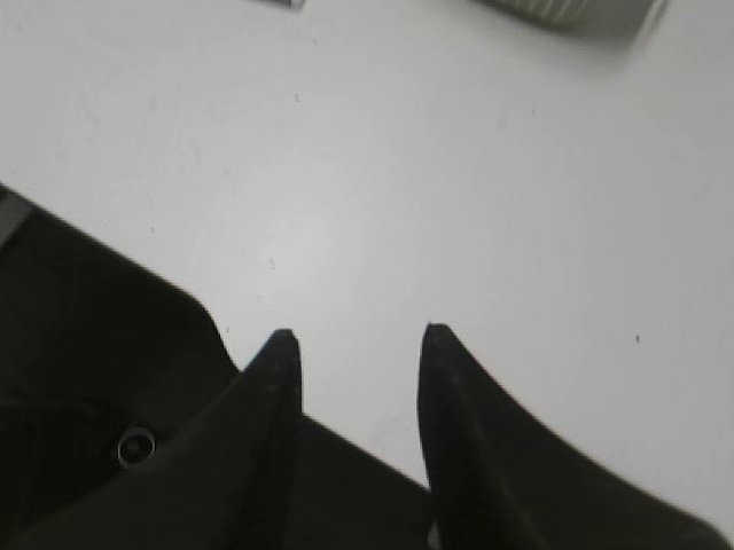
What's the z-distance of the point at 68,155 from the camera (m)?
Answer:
0.340 metres
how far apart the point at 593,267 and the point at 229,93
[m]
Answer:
0.250 metres
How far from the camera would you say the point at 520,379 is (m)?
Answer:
0.315 metres
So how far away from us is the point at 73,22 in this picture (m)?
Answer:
0.367 metres
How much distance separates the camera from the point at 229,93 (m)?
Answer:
0.360 metres
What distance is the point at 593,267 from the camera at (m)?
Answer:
0.341 metres
